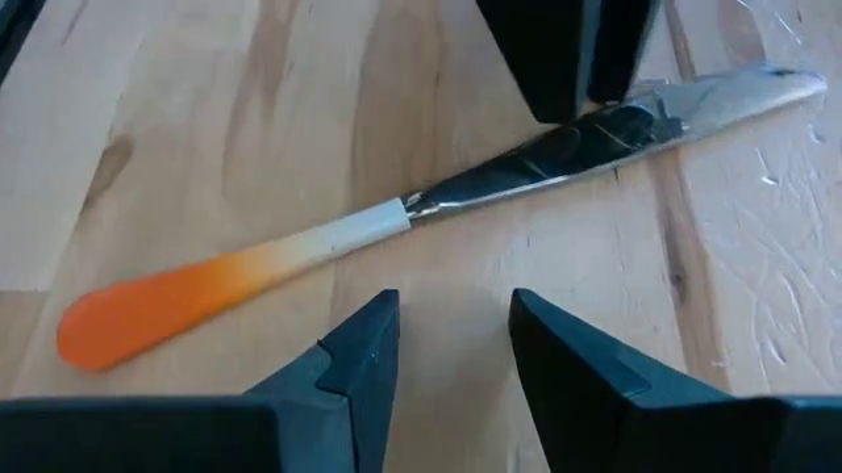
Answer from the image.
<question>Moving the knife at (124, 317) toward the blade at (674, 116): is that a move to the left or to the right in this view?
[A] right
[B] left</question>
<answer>[A] right</answer>
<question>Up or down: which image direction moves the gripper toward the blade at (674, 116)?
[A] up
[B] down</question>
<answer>[A] up</answer>
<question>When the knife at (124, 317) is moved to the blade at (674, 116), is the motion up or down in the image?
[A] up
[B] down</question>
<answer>[A] up</answer>
